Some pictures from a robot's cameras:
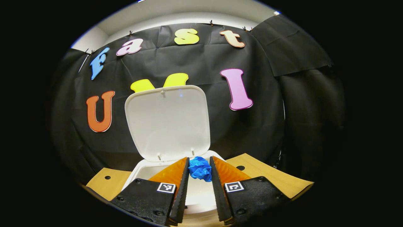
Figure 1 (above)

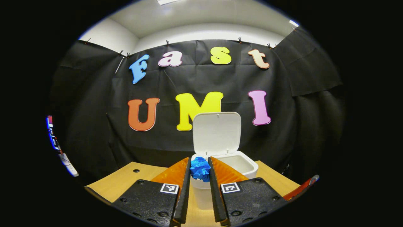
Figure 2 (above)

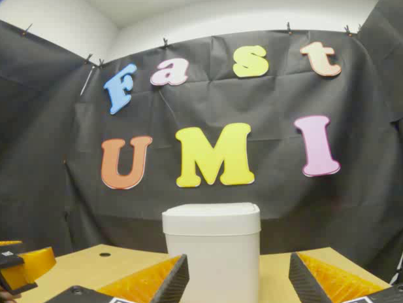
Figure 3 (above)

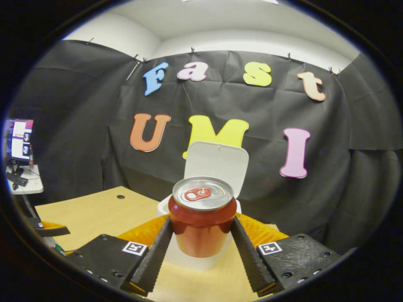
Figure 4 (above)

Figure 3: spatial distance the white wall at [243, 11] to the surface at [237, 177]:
150.1 centimetres
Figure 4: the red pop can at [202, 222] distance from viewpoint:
8.8 centimetres
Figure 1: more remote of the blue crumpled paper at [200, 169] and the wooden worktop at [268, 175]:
the wooden worktop
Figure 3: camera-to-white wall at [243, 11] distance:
131.6 centimetres
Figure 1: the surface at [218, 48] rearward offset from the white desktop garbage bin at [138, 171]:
41.1 centimetres
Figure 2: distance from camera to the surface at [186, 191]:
6.3 centimetres
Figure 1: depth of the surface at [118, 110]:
43.0 centimetres
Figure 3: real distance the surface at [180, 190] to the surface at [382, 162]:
95.3 centimetres
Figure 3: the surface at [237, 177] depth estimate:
88.6 centimetres
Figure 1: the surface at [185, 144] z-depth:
21.9 centimetres
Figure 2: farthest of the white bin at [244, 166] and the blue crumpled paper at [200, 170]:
the white bin
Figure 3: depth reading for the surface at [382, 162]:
66.7 centimetres
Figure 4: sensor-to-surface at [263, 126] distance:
68.4 centimetres
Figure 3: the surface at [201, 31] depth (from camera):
126.9 centimetres
